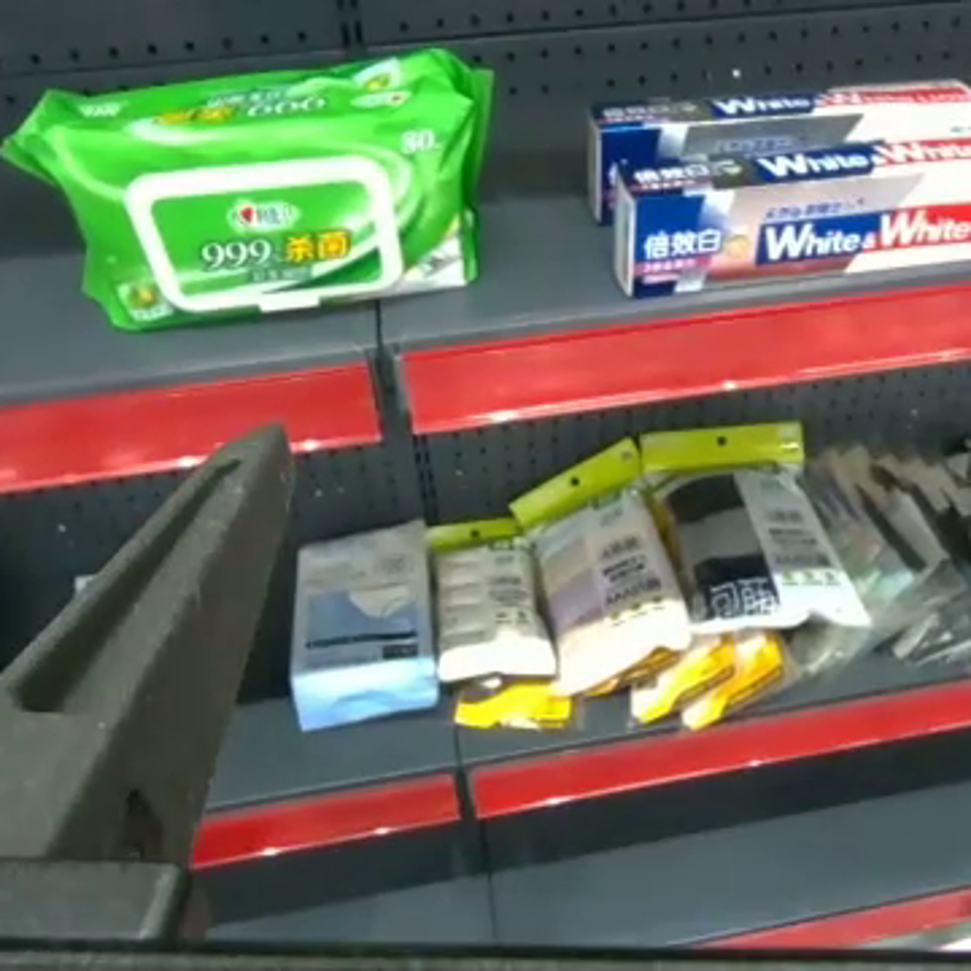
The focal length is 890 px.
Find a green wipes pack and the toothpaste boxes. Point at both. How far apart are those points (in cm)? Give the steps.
Green wipes pack: pixel (252, 187), depth ≈ 38.5 cm
Toothpaste boxes: pixel (832, 219), depth ≈ 42.9 cm
Gap across the image ≈ 26.5 cm
Depth gap = 42.9 − 38.5 = 4.4 cm
Distance = √(gap across the image² + depth gap²) = √(26.5² + 4.4²) = 26.9 cm
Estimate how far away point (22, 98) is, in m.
0.57
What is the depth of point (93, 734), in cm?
7.6
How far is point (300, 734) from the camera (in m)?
0.73
